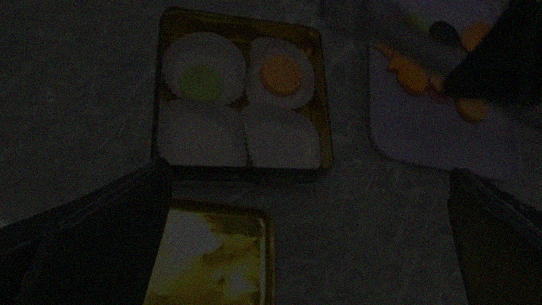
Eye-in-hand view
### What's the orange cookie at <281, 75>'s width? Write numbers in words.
five centimetres

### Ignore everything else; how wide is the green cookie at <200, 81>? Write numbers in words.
five centimetres

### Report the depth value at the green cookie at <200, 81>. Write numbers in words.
fifty centimetres

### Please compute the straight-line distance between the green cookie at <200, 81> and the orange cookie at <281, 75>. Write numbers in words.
nine centimetres

